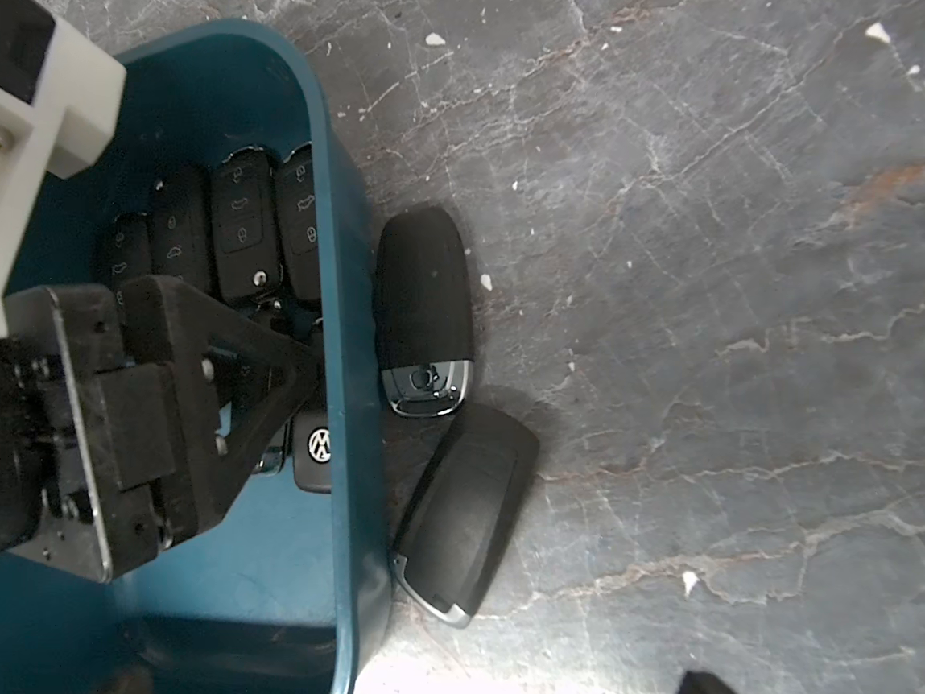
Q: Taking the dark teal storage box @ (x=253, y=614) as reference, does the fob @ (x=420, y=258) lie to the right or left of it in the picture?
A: right
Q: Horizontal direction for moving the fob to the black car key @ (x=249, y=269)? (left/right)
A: left
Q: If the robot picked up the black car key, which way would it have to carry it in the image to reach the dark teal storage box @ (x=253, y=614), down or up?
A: down
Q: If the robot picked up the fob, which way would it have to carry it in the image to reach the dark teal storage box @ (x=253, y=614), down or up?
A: down
